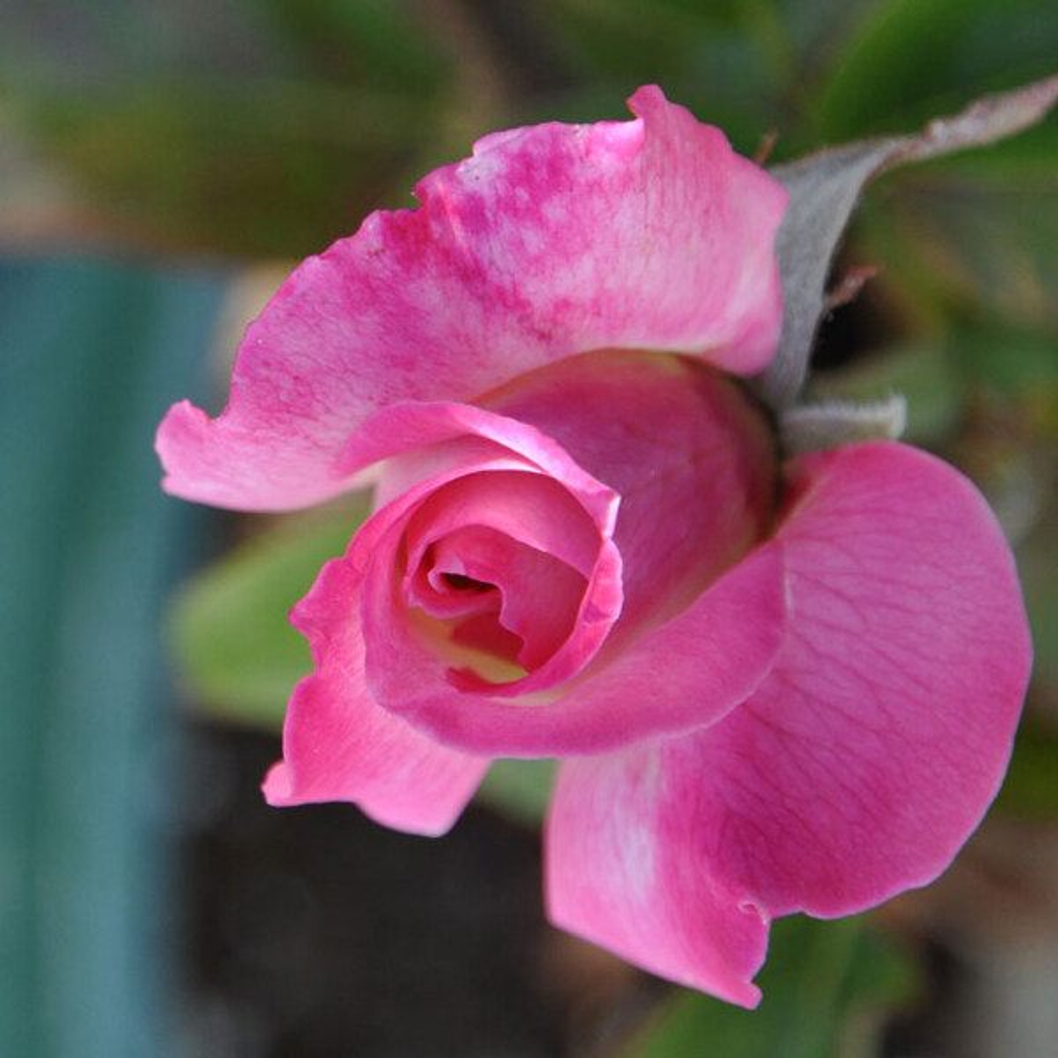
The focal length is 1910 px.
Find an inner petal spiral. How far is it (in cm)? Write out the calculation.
Location: (498, 570)
Opposite edges: (471, 670), (526, 473)
Size in pixels = √((526 - 471)² + (670 - 473)²) = 205 px
True size ≈ 1.6 cm
Depth = focal length × true size / size in pixels = 1910 × 1.6 / 205 = 14.9 cm
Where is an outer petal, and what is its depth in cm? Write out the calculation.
Location: (492, 293)
Opposite edges: (159, 447), (767, 177)
Size in pixels = √((767 - 159)² + (447 - 177)²) = 665 px
True size ≈ 5.1 cm
Depth = focal length × true size / size in pixels = 1910 × 5.1 / 665 = 14.6 cm
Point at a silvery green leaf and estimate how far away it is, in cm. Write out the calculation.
Location: (841, 424)
Opposite edges: (780, 432), (907, 415)
Size in pixels = √((907 - 780)² + (432 - 415)²) = 128 px
True size ≈ 1.1 cm
Depth = focal length × true size / size in pixels = 1910 × 1.1 / 128 = 16.4 cm
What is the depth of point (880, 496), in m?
0.160
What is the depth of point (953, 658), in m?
0.153
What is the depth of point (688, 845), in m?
0.156
